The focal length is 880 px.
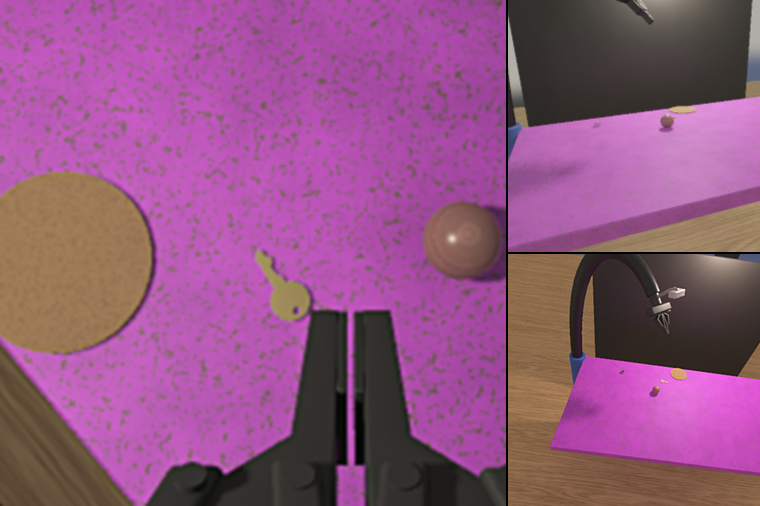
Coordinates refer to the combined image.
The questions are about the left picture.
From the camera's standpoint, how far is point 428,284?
1.497 feet

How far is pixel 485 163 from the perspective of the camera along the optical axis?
463mm

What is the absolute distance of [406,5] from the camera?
1.570 ft

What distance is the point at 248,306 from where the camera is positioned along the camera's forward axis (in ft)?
1.515

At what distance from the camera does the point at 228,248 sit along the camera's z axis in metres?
0.467

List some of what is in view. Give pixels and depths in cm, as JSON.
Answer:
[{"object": "key", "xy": [284, 293], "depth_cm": 45.8}, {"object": "ball", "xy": [462, 239], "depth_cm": 41.9}, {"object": "coaster", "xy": [59, 262], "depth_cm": 46.8}]
